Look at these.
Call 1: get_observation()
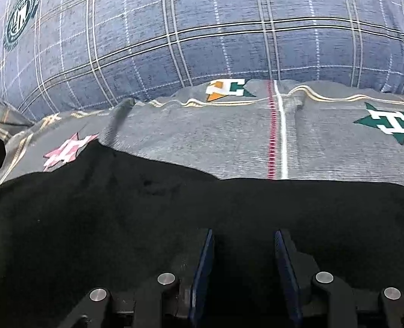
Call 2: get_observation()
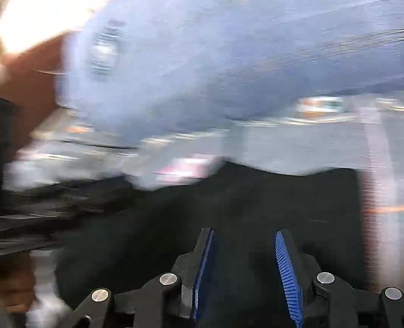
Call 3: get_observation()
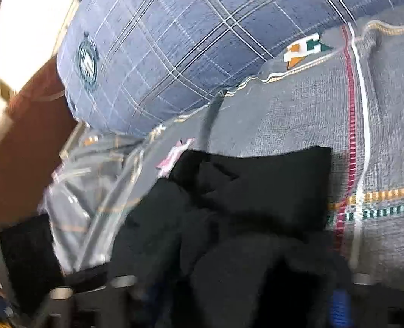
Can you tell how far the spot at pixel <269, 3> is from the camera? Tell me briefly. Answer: Approximately 283 mm.
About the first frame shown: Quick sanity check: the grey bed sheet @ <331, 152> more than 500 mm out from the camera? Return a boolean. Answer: False
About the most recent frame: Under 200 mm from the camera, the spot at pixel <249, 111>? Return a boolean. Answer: False
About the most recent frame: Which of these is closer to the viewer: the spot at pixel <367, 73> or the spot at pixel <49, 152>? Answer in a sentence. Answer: It looks like the spot at pixel <367, 73> is nearer.
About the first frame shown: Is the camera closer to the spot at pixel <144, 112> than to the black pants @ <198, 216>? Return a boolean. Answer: False
